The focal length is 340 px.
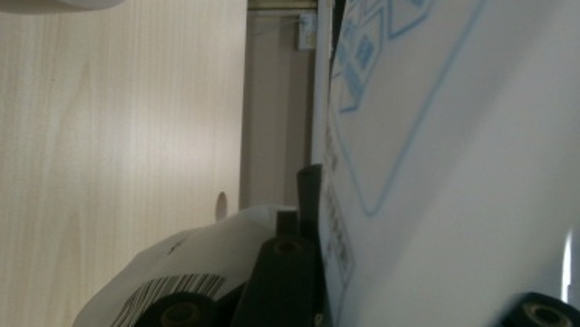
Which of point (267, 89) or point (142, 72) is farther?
point (267, 89)

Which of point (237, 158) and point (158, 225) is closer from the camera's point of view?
point (158, 225)

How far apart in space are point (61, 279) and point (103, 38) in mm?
143

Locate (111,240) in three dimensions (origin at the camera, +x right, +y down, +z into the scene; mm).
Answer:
(-117, 51, 223)

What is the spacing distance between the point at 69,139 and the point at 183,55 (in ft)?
0.532

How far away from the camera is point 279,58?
59.99 inches

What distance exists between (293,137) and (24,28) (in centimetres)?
141.9

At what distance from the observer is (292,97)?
5.057 feet

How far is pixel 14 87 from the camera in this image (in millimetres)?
152

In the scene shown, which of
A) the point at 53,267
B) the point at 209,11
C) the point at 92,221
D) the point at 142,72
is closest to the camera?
the point at 53,267

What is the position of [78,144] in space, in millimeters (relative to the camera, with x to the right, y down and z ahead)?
(-119, -11, 191)

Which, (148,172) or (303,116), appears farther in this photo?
(303,116)

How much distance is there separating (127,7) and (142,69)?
42 mm

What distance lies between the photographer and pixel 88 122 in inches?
7.80

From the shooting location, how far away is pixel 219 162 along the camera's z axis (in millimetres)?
429

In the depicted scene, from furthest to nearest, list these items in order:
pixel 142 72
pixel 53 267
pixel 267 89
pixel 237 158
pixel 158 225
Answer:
pixel 267 89 → pixel 237 158 → pixel 158 225 → pixel 142 72 → pixel 53 267

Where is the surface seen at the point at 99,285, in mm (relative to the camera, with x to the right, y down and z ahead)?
(-120, 77, 211)

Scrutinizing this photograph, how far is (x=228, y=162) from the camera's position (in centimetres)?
46.7

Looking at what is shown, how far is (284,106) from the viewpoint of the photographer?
1.549 meters

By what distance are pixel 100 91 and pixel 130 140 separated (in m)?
0.043

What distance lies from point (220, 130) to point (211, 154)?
0.144 feet

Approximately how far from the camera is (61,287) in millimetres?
182

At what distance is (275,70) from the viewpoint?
1.531m
